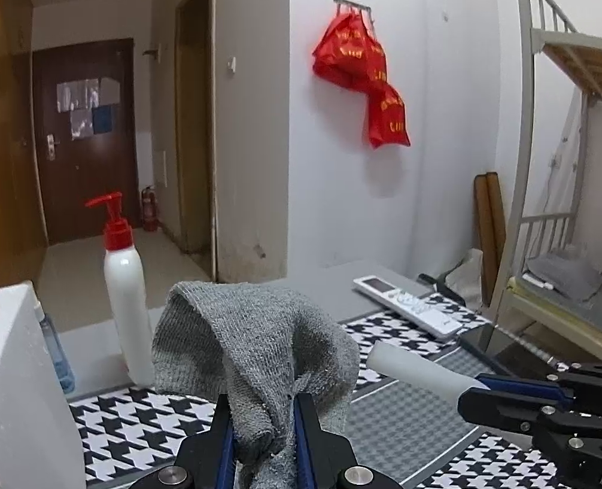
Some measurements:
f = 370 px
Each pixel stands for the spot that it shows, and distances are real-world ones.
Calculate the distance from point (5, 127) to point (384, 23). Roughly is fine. 2.2 m
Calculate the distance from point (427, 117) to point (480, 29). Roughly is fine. 0.9 m
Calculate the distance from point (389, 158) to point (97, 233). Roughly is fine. 3.1 m
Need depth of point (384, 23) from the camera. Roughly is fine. 1.5 m
